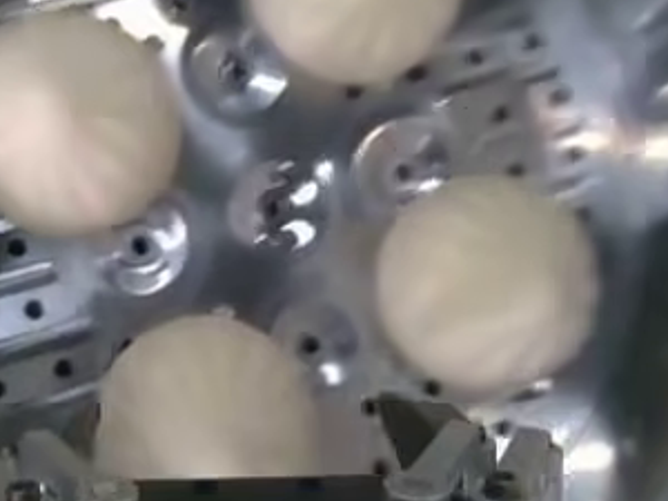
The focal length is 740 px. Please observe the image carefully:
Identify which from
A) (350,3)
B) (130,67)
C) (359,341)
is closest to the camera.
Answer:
(130,67)

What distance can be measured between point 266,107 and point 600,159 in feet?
0.40

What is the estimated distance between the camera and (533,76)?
0.929ft

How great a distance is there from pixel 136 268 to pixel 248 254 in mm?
40

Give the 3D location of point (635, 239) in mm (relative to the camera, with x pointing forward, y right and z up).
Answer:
(277, 105, 4)

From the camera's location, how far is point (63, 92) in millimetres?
208

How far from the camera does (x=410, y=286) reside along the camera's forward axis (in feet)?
0.83

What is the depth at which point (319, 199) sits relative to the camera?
0.27 meters

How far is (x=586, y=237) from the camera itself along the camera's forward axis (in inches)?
10.27

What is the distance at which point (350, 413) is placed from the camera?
277mm

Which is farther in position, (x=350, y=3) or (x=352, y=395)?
(x=352, y=395)

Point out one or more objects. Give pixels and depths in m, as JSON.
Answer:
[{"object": "perforated tray", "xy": [274, 208], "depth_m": 0.266}]

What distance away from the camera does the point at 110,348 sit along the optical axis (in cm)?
25.2

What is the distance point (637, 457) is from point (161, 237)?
174 millimetres

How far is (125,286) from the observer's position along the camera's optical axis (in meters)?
0.25

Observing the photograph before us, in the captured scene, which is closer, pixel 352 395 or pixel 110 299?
pixel 110 299

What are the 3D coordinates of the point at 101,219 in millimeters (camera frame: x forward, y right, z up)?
(222, -73, 10)

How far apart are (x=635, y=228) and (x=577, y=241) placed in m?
0.03
